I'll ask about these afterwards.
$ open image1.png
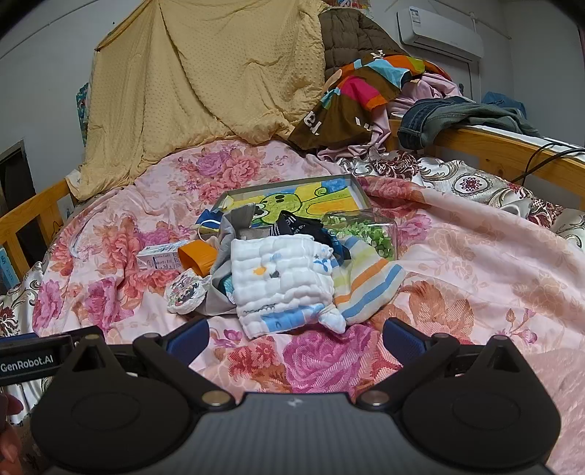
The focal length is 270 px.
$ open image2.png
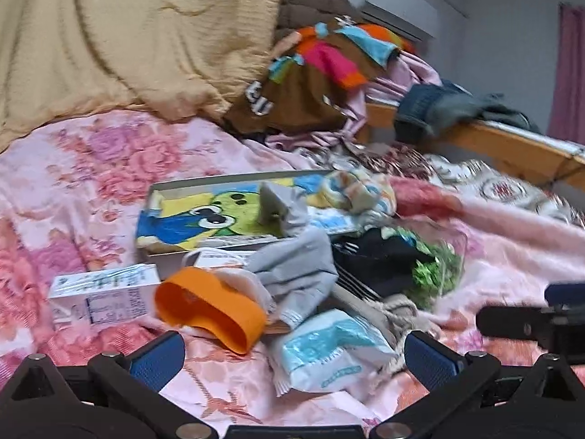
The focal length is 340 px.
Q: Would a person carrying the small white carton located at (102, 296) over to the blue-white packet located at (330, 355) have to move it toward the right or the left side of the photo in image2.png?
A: right
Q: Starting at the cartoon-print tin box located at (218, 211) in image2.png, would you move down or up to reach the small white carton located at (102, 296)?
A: down
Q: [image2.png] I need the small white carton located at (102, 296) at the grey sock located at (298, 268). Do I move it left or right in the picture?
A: right
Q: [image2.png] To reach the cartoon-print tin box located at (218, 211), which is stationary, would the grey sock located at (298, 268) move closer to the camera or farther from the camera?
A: farther
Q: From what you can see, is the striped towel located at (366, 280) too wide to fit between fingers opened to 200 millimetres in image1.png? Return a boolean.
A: false
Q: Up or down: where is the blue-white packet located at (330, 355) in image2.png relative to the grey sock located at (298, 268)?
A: down
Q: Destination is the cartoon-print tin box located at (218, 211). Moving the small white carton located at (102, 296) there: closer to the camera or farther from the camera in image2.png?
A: farther
